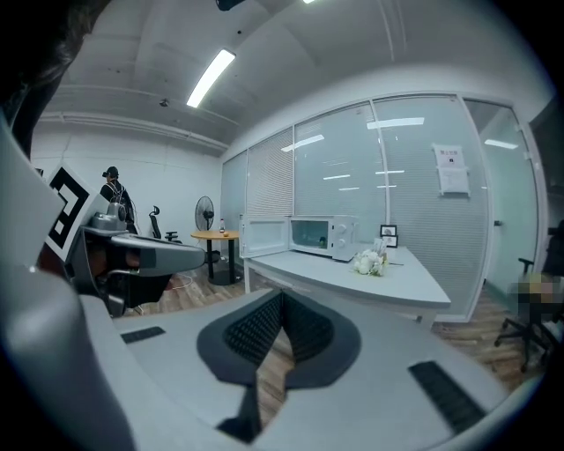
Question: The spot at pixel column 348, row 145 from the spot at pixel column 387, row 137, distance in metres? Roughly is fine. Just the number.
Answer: 0.4

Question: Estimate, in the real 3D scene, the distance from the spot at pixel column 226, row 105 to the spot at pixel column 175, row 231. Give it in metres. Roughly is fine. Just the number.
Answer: 3.0

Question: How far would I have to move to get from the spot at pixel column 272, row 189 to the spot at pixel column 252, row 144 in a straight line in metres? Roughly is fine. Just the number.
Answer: 1.1

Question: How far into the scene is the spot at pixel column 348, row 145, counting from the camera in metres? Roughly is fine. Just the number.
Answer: 1.3

